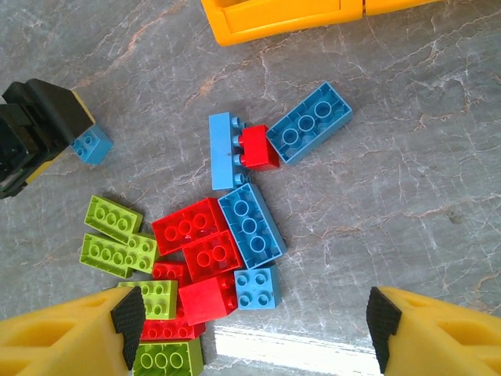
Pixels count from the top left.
| fingertip line-up move for the blue lego near (324, 111) | 0.055 m right and 0.020 m up. |
| the lime green lego near (159, 293) left/right from fingers | 0.081 m left. |
| the lime green lego near (159, 293) axial distance ahead of gripper | 0.125 m. |
| end effector to the blue lego near (324, 111) axial | 0.172 m. |
| side offset from the gripper to the small blue brick near (258, 287) | 0.004 m right. |
| the small blue brick near (258, 287) offset from fingertips along pointing direction | 0.116 m. |
